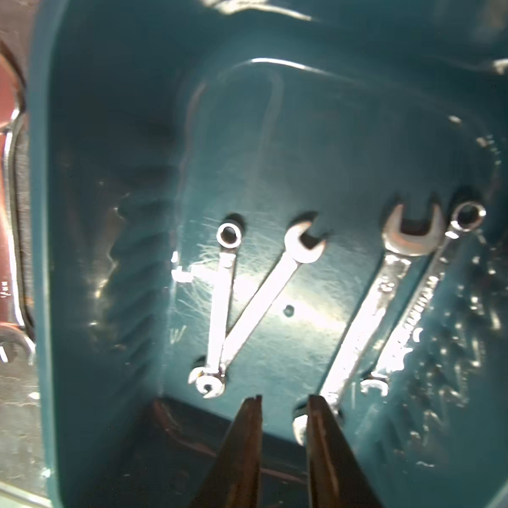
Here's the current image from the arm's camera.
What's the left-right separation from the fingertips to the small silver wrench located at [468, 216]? right by 3.2 in
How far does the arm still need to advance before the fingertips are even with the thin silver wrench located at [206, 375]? 2.3 in
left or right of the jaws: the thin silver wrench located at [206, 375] left
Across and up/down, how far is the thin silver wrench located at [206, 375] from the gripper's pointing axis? left by 1.8 in, down by 1.9 in
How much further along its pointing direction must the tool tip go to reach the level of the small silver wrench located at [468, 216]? 2.2 in
